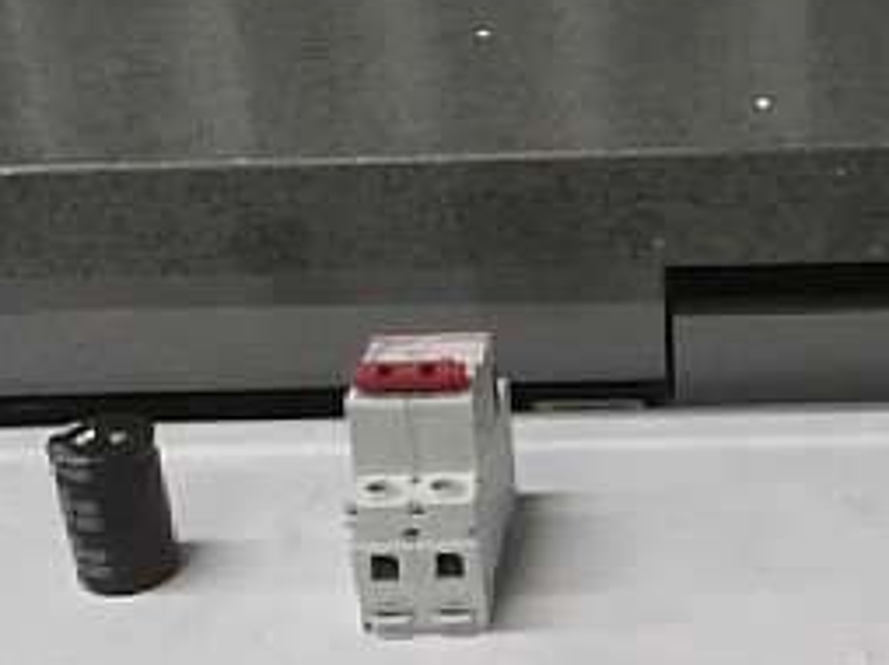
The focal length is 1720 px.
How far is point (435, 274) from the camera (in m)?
0.576
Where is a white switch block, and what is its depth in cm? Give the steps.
Pixel: (432, 495)
Edge pixels: (430, 337), (430, 631)
Span in pixels = 631 - 337 = 294 px
Actual span ≈ 8.2 cm
Depth = focal length · actual span / span in pixels = 1720 · 8.2 / 294 = 48.0 cm
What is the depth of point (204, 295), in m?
0.582
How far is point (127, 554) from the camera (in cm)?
50.0
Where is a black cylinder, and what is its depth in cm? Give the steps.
Pixel: (117, 509)
Edge pixels: (94, 415), (134, 592)
Span in pixels = √((134 - 94)² + (592 - 415)²) = 181 px
Actual span ≈ 5.3 cm
Depth = focal length · actual span / span in pixels = 1720 · 5.3 / 181 = 50.4 cm
